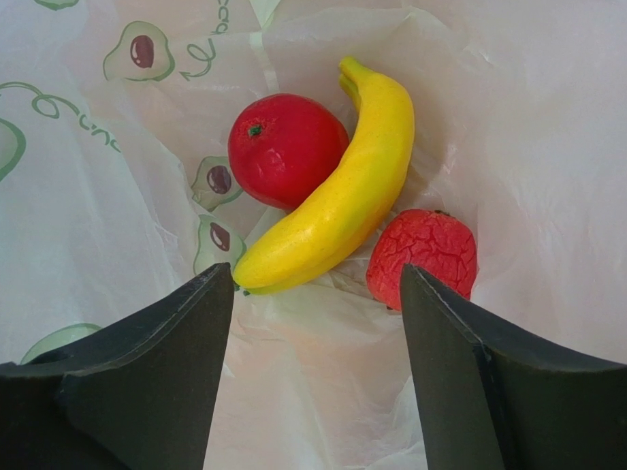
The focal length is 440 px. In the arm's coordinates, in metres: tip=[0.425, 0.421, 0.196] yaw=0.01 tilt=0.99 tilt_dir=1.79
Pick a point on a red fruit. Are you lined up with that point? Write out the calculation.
Red fruit: at (286, 138)
Going straight down, the gripper lands at: (375, 266)
Offset right in the image ≈ -0.048 m
Offset up in the image ≈ 0.075 m
Image right, in the arm's axes = (cos(yaw), sin(yaw)) = (cos(0.01), sin(0.01)) = (1.000, 0.010)
Image up, in the arm's axes = (-sin(yaw), cos(yaw)) = (-0.010, 1.000)
Move = offset right × image right + offset up × image up = -0.048 × (1.000, 0.010) + 0.075 × (-0.010, 1.000) = (-0.049, 0.075) m
Target = tip + move = (0.425, 0.421) + (-0.049, 0.075) = (0.376, 0.496) m
Length of the move = √((-0.049)² + 0.075²) = 0.090 m
Lined up (within 0.02 m)? 0.090 ≥ 0.02, so no
